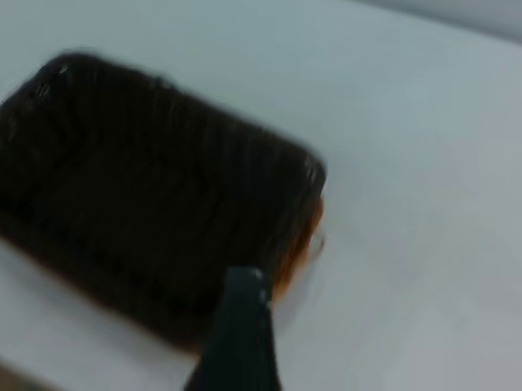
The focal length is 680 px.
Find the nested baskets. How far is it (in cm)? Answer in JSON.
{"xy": [129, 201], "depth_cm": 64.2}
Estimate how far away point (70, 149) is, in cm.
67.9
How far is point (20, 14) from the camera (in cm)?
82.3
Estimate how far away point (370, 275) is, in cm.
60.1
